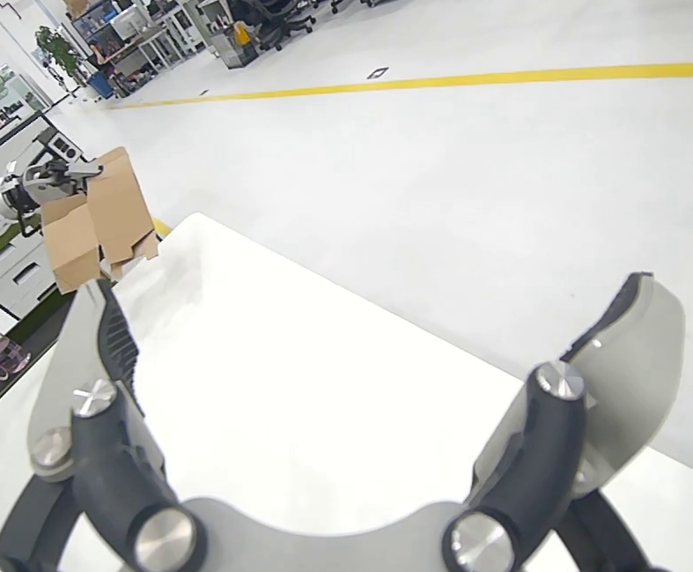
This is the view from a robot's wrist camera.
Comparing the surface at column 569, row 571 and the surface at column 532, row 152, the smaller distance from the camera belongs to the surface at column 569, row 571.
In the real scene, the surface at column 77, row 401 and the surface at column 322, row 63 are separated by 376.8 centimeters, point to point.
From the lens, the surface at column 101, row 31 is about 500.7 centimeters away.
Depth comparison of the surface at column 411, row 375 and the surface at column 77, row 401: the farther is the surface at column 411, row 375.
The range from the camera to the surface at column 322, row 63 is 333.6 centimeters.
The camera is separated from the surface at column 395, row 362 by 42.5 centimeters.
